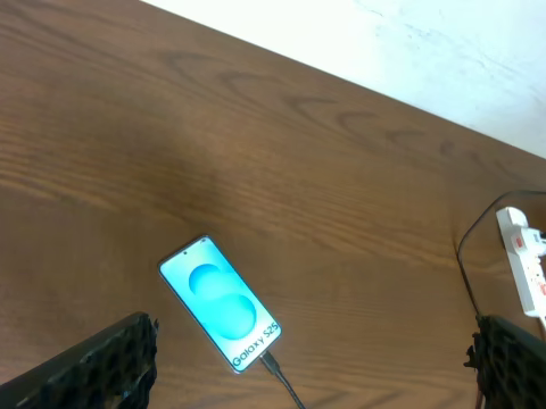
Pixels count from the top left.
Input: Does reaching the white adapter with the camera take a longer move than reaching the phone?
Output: yes
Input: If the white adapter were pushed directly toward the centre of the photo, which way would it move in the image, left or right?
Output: left
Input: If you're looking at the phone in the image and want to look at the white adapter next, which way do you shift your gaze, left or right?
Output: right
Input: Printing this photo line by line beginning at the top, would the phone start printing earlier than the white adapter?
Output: no
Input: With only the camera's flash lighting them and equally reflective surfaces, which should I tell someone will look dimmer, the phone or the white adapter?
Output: the white adapter
